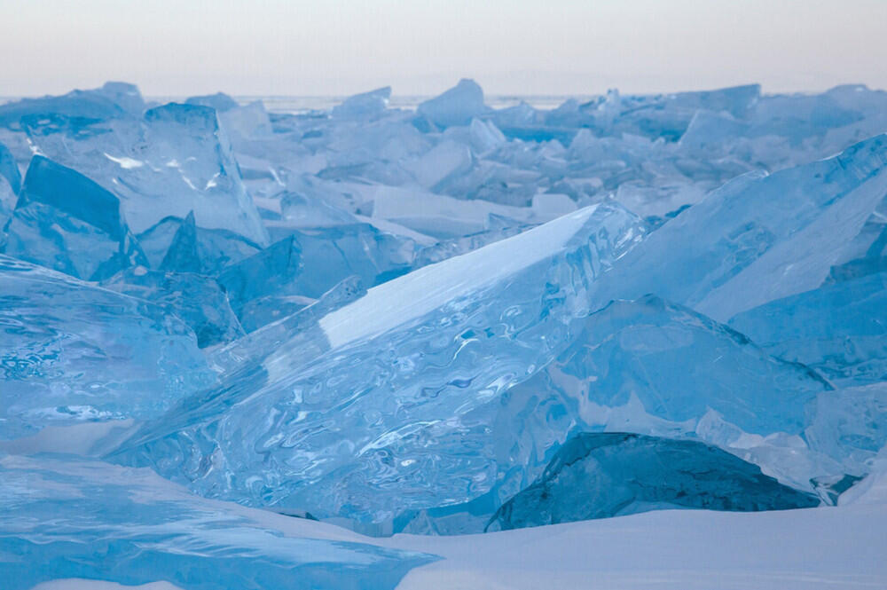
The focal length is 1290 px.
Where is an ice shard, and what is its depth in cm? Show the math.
Position in the image: (390, 382)
Edges: (195, 489), (639, 237)
Span in the image = sqrt((639 - 195)**2 + (489 - 237)**2) = 511 px
Real span ~ 110.0 cm
Distance = focal length * real span / span in the image = 1290 * 110.0 / 511 = 277.7 cm
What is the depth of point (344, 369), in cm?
278.9
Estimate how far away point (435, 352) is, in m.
2.714
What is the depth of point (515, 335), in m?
2.689
